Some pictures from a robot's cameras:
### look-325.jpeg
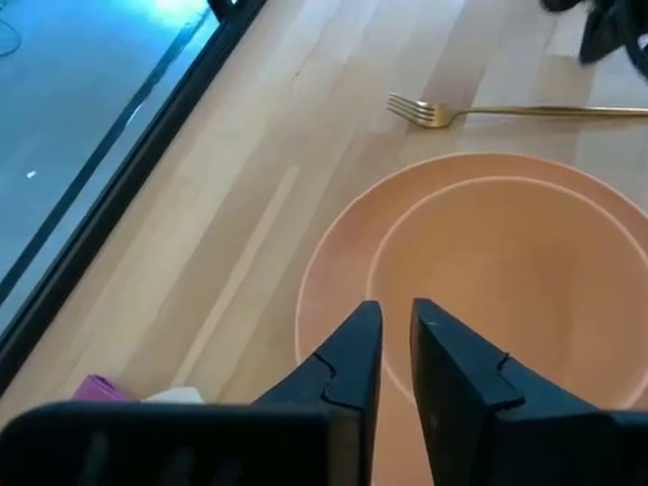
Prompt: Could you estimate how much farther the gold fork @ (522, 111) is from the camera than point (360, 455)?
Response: Taking point (360, 455) as the reference, the gold fork @ (522, 111) is farther away by 307 mm.

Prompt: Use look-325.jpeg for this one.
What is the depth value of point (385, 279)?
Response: Point (385, 279) sits 255 mm from the camera.

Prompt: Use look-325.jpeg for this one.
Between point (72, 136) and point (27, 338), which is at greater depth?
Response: Given point (72, 136) and point (27, 338), the farther one from the lens is point (72, 136).

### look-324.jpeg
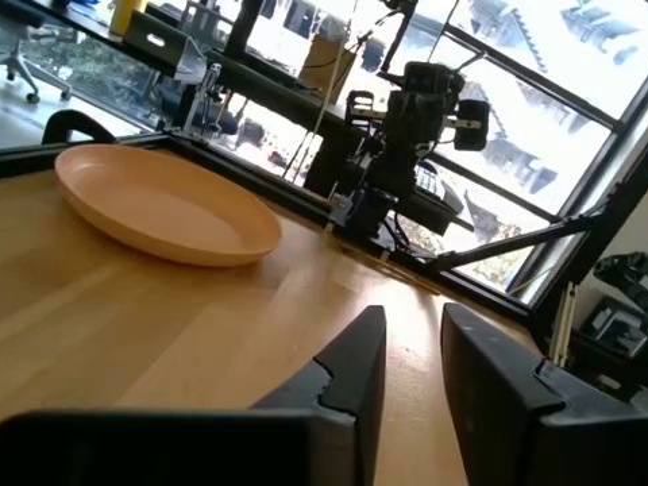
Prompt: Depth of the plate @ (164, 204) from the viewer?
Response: Along the camera's viewing axis, the plate @ (164, 204) is 552 mm out.

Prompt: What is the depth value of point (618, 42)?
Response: By my estimate, point (618, 42) is 2452 mm from the camera.

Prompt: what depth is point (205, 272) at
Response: Seen from the camera, point (205, 272) lies at a depth of 449 mm.

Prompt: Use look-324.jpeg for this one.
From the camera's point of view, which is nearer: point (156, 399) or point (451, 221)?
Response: For point (156, 399) versus point (451, 221), closer to the camera is point (156, 399).

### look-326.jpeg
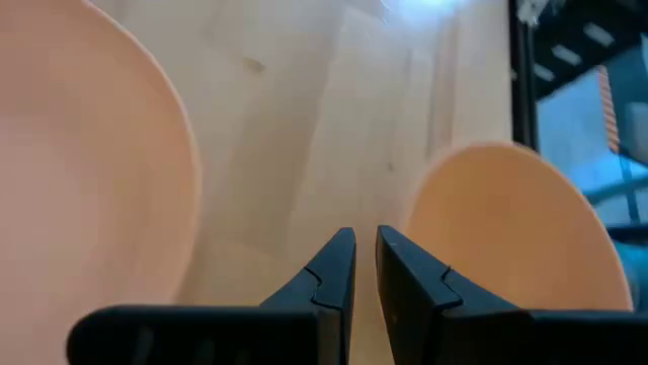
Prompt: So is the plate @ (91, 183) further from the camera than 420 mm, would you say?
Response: no

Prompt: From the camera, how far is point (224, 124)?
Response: Looking through the camera, point (224, 124) is about 215 mm away.

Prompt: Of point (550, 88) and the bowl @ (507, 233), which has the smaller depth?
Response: Of the bowl @ (507, 233) and point (550, 88), the one nearer the lens is the bowl @ (507, 233).

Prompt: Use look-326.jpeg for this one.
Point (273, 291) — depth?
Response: The depth of point (273, 291) is 192 mm.

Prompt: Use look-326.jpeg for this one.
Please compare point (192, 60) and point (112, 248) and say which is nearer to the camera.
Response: Looking at point (192, 60) and point (112, 248), what sits nearer the lens is point (112, 248).

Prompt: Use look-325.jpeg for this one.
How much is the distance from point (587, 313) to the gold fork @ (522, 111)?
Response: A straight line from point (587, 313) to the gold fork @ (522, 111) would be 188 mm long.

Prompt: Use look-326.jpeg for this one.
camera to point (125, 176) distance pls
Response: Along the camera's viewing axis, point (125, 176) is 175 mm out.

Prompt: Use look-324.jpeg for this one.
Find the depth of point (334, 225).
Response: Point (334, 225) lies at roughly 735 mm from the camera.

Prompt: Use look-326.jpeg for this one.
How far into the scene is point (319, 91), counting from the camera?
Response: The distance between the lens and point (319, 91) is 253 mm.

